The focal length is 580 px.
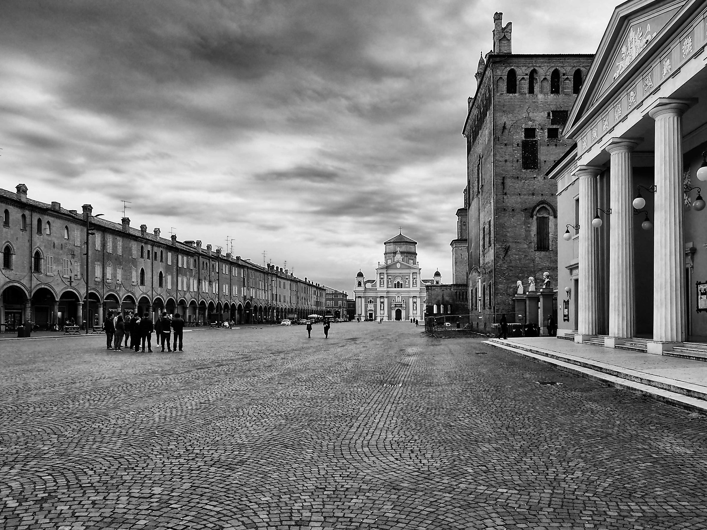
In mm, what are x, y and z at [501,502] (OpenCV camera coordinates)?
(1078, 1732, 4130)

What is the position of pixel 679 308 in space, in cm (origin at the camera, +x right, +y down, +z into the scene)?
(902, 120, 1539)

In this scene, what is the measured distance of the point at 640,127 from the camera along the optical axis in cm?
1804

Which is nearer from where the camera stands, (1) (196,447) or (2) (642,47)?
(1) (196,447)

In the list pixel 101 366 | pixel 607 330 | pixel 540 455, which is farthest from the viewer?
pixel 607 330

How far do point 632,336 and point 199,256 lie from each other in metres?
63.5

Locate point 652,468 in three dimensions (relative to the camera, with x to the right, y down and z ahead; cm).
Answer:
(267, 181, 495)

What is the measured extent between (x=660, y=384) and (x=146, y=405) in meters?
8.52

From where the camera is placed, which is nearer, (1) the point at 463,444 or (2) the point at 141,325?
(1) the point at 463,444

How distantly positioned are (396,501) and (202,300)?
7443cm

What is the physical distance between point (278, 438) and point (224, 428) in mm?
995

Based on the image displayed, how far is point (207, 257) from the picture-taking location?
77.8 m

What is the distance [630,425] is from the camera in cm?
689

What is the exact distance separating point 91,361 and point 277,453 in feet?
45.6

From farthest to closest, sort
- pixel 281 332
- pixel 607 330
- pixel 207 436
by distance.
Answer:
pixel 281 332
pixel 607 330
pixel 207 436

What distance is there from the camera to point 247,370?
15.1 meters

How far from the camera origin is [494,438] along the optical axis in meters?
6.28

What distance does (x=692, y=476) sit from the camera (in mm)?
4670

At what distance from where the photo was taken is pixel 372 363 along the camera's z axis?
16834 millimetres

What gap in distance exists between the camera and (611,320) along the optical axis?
19730 mm

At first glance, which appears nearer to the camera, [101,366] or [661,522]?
[661,522]

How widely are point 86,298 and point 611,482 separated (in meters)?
52.7

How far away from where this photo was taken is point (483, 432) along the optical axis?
6623 mm
